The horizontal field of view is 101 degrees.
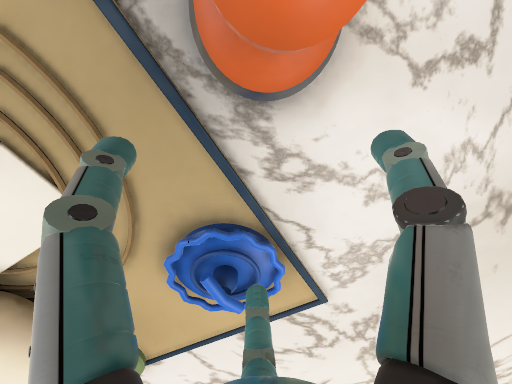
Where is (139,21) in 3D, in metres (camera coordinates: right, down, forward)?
(-0.077, -0.112, 0.139)

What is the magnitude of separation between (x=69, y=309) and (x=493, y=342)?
1.947ft

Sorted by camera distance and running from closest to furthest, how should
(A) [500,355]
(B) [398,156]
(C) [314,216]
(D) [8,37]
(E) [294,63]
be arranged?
(B) [398,156] < (E) [294,63] < (D) [8,37] < (C) [314,216] < (A) [500,355]

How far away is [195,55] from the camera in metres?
0.15

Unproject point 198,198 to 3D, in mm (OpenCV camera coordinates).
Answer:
(-55, 6, 203)

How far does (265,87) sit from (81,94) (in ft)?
0.46

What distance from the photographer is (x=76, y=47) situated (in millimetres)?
142

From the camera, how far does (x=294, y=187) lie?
0.668 ft

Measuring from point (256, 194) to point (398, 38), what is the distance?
0.519 ft

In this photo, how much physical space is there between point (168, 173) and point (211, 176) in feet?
0.12

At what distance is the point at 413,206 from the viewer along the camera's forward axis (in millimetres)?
67

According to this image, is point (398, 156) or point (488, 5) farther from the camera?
point (488, 5)

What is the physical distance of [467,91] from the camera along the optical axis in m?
0.16

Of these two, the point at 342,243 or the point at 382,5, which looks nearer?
the point at 382,5

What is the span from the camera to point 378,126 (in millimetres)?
176

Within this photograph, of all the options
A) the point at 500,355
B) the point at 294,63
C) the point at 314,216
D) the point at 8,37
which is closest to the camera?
the point at 294,63

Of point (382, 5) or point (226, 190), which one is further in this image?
point (226, 190)

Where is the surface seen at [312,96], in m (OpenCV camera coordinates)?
(0.044, -0.074, 0.164)

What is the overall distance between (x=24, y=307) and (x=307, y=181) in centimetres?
35.1

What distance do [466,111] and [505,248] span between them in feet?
0.65

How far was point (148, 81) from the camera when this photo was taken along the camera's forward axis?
0.502ft

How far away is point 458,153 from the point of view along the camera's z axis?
7.44 inches

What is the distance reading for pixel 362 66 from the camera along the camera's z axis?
154mm
